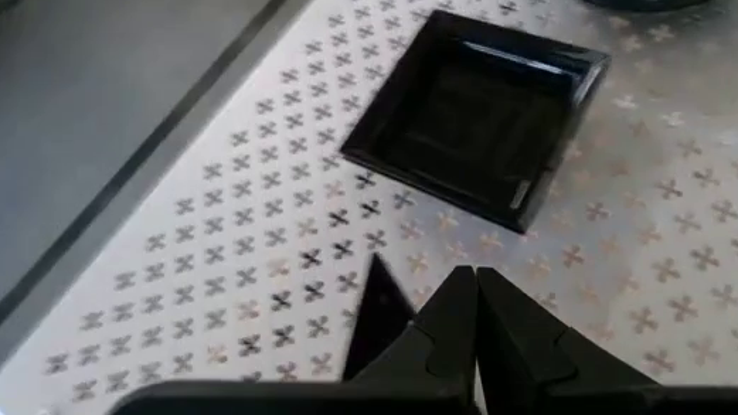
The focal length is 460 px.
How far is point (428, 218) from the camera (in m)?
0.13
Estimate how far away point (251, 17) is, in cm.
164.0
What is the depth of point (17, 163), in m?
1.59
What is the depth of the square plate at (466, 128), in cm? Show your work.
True size ≈ 5.4 cm
Edge pixels: (393, 71), (565, 145)
Size in the image = sqrt((565 - 393)^2 + (145 - 71)^2) = 187 px
Depth = focal length * true size / size in the image = 460 * 5.4 / 187 = 13.3 cm
